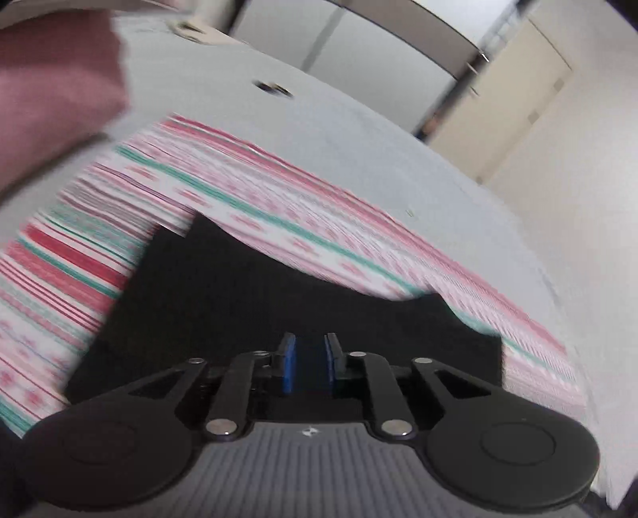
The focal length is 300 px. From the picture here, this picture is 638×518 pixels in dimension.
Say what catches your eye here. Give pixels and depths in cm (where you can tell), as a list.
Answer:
- white wardrobe [359, 52]: 142.7 cm
- pale grey bed [359, 132]: 75.8 cm
- pink pillow [52, 92]
- cream door [514, 100]: 164.0 cm

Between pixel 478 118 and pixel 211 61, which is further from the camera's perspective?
pixel 478 118

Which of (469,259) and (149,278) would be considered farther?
(469,259)

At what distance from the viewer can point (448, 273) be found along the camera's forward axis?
47.0cm

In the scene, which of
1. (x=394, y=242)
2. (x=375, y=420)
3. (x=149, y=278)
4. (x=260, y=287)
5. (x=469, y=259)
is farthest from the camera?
(x=469, y=259)

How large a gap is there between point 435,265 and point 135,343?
0.439m

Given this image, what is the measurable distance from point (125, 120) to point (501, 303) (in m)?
0.748

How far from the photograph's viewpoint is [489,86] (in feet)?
5.345

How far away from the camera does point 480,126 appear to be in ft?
6.104

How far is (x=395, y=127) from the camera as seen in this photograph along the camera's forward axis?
110.7 centimetres

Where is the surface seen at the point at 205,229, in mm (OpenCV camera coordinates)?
(-105, -40, 274)

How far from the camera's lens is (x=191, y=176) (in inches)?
12.55

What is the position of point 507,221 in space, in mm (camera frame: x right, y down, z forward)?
(834, -211, 1070)

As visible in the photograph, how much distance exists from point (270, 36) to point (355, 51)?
0.550 m

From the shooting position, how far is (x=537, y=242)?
1.541 metres

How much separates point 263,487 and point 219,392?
3.6 cm

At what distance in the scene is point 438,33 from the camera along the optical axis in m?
1.236

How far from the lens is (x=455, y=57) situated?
131.4 cm
